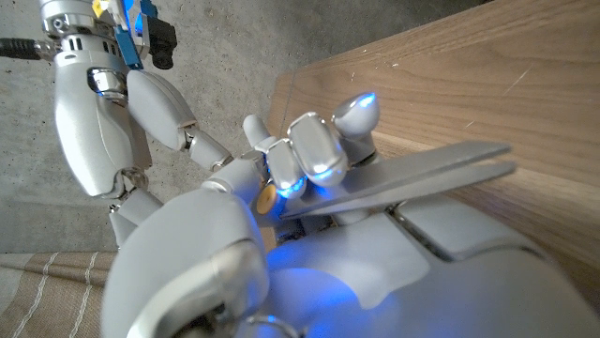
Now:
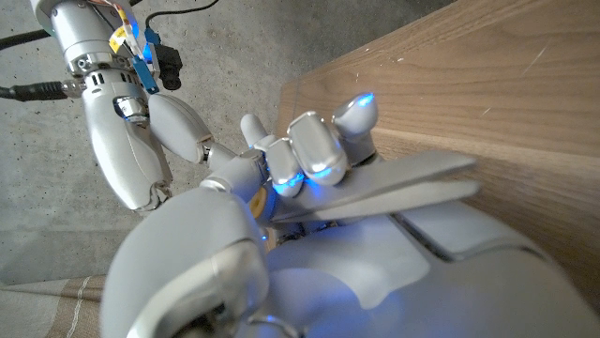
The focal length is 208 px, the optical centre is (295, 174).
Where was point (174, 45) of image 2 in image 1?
[169, 20]
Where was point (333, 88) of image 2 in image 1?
[328, 85]
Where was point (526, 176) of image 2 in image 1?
[498, 188]
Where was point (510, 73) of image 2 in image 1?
[494, 91]
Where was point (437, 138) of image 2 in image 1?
[422, 145]
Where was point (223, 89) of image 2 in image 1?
[216, 72]
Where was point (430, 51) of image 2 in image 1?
[424, 60]
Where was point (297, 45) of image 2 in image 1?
[296, 37]
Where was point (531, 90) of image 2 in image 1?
[510, 109]
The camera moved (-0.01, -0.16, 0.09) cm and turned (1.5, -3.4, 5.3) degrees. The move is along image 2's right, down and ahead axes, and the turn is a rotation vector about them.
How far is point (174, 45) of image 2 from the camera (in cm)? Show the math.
In image 1: (169, 20)
Lens distortion: small, but non-square pixels can throw off triangulation
Estimated depth ≈ 67.9 cm
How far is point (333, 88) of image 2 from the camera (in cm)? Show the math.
In image 1: (328, 85)
Lens distortion: small, but non-square pixels can throw off triangulation
Estimated depth ≈ 38.8 cm
